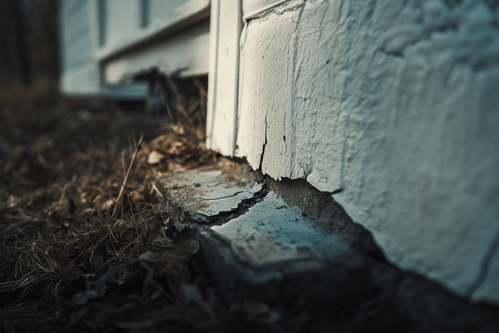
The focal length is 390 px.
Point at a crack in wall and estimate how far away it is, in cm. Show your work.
Location: (264, 146)
Endpoints: (261, 171), (267, 113)
Span in the image = √((267 − 261)² + (171 − 113)²) = 58 px
Actual span ≈ 9.7 cm
Depth = focal length × actual span ÷ span in the image = 390 × 9.7 ÷ 58 = 65.2 cm
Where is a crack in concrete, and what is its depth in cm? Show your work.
Location: (214, 219)
Endpoints: (174, 227), (266, 195)
Span in the image = √((266 − 174)² + (227 − 195)²) = 97 px
Actual span ≈ 14.7 cm
Depth = focal length × actual span ÷ span in the image = 390 × 14.7 ÷ 97 = 59.1 cm
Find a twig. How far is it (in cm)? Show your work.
Location: (126, 178)
Endpoints: (112, 218), (142, 133)
Span in the image = √((142 − 112)² + (218 − 133)²) = 90 px
Actual span ≈ 15.9 cm
Depth = focal length × actual span ÷ span in the image = 390 × 15.9 ÷ 90 = 68.9 cm
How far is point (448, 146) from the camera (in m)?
0.389
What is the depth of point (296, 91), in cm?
56.3
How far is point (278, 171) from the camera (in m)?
0.608
